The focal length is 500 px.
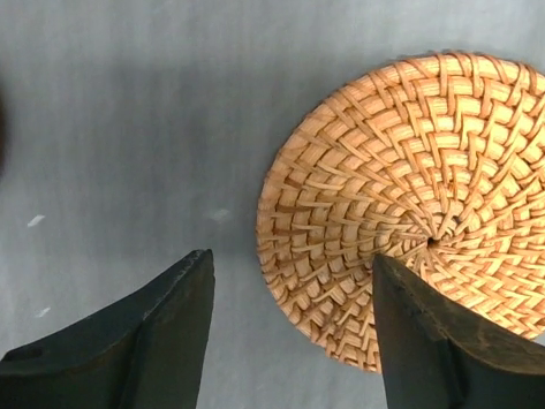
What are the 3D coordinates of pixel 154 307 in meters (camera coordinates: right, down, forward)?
(-0.023, 0.020, 0.100)

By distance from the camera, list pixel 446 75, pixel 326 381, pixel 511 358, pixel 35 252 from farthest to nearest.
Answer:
pixel 326 381
pixel 35 252
pixel 446 75
pixel 511 358

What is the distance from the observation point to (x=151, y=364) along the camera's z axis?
0.286ft

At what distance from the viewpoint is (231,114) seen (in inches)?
5.41

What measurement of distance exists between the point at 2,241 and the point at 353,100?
11.4cm

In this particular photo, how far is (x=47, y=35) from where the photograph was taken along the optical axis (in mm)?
130

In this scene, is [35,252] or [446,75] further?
[35,252]

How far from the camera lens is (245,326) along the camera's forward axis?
169 mm

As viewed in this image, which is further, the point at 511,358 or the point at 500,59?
the point at 500,59

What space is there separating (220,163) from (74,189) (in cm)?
4.4

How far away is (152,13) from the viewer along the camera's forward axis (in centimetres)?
12.7

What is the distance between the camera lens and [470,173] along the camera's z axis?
0.445 ft

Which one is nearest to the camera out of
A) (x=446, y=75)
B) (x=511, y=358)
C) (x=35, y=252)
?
(x=511, y=358)

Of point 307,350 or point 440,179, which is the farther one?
point 307,350

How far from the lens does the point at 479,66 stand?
126mm

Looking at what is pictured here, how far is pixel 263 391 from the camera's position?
0.181m

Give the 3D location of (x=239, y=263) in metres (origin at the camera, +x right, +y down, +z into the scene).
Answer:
(-0.010, 0.018, 0.158)

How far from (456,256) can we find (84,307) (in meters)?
0.120

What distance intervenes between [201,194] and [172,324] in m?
0.054

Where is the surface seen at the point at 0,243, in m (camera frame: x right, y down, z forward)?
(-0.083, 0.012, 0.157)

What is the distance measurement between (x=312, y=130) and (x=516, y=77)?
0.055 meters

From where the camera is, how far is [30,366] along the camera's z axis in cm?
6.4
